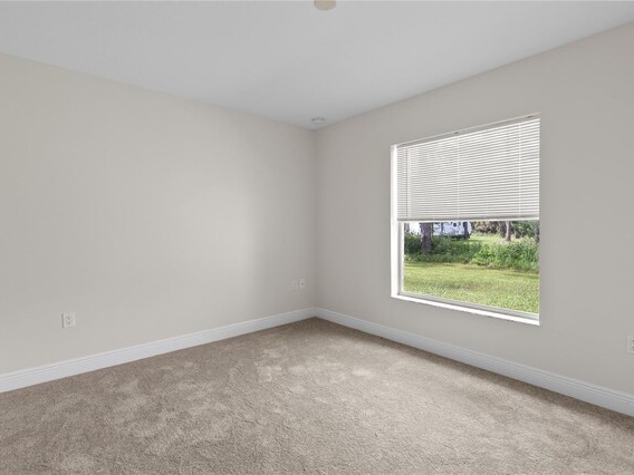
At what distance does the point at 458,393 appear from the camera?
2576mm

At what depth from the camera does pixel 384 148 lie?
3853 millimetres

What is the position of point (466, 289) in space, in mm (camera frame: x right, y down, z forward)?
(2354, 818, 5515)

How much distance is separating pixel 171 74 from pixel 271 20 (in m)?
1.25

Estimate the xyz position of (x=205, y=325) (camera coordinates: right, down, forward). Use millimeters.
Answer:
(-1182, 936, 3822)

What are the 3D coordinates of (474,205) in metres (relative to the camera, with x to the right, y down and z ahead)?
(1.42, -0.29, 3.13)

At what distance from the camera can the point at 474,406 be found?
93.7 inches

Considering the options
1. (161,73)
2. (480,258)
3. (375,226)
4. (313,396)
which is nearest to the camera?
(313,396)

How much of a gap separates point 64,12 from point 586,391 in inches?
166

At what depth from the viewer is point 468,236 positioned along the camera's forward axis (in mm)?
4858

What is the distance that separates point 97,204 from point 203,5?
6.35ft

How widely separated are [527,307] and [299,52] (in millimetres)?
4559

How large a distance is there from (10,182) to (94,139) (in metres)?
0.69

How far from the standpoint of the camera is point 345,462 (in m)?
1.85

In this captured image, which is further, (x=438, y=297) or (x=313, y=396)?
(x=438, y=297)

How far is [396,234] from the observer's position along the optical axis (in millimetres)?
3855

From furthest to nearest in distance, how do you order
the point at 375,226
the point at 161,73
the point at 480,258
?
the point at 480,258 → the point at 375,226 → the point at 161,73

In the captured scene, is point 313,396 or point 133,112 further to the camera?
point 133,112

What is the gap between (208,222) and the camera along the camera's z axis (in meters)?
3.83

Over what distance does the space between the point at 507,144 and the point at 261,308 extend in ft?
10.2

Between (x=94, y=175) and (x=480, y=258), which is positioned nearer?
(x=94, y=175)

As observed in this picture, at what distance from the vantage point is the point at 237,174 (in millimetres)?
4048

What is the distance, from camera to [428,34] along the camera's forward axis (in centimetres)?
239
